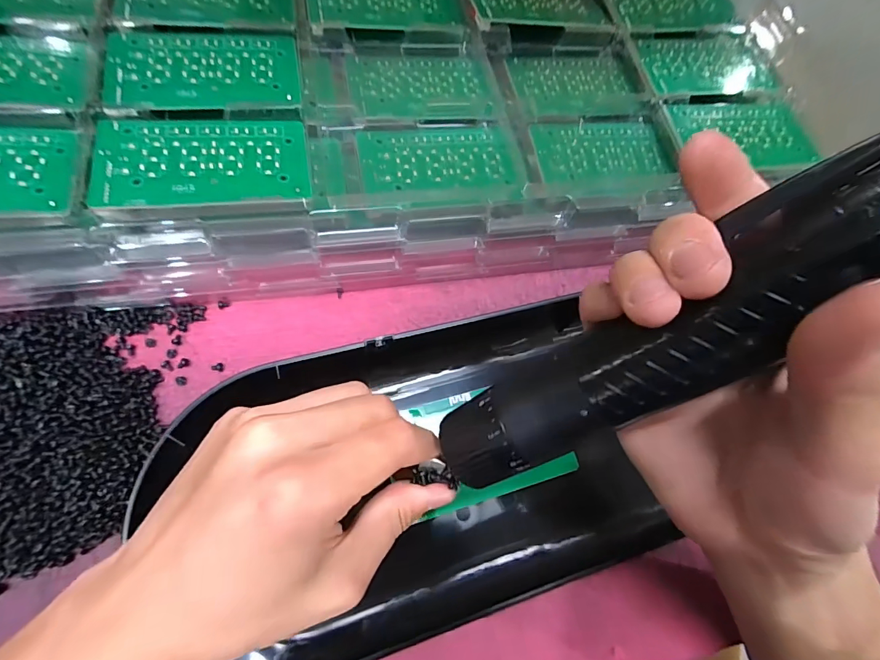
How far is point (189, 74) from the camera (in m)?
0.26
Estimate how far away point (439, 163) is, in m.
0.27
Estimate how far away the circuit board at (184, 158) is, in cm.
23.4
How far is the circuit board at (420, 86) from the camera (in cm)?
29.3
